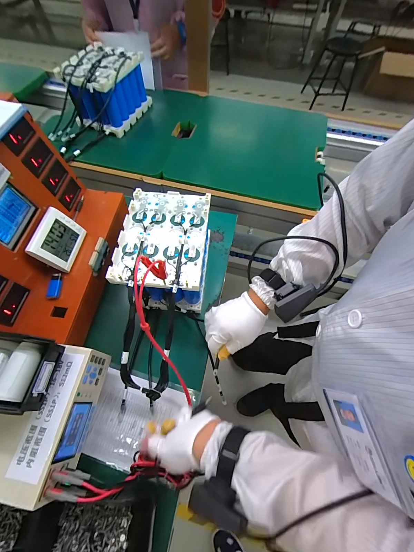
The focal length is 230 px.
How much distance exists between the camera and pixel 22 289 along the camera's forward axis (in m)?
0.467

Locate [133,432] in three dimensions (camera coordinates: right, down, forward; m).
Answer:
(-0.145, 0.309, 0.460)

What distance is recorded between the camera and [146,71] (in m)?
0.846

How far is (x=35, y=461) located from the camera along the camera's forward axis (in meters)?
0.336

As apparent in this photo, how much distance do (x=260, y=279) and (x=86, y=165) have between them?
67.7 centimetres

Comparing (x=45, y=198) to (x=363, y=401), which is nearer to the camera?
(x=363, y=401)

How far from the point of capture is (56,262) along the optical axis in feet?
1.599

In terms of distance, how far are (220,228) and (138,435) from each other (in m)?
0.541

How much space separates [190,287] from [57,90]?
1.168m

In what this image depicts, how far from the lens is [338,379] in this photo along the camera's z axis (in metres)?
0.267

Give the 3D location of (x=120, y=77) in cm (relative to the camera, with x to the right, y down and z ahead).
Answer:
(-26.2, -60.1, 70.3)

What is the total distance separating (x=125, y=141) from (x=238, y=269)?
0.664 metres

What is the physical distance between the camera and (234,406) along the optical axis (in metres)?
1.197

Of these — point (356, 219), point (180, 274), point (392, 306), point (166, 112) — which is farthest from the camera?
point (166, 112)

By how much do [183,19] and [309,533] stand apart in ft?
4.279

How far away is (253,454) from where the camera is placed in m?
0.305

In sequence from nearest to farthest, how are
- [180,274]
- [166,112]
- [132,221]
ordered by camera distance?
1. [180,274]
2. [132,221]
3. [166,112]

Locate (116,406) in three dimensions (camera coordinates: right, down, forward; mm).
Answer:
(-186, 267, 475)

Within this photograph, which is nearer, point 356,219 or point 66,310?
point 356,219

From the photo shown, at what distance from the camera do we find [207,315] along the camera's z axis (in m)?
0.462

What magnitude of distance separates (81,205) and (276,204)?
0.531 m

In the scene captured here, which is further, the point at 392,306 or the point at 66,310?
the point at 66,310

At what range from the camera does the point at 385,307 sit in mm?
218
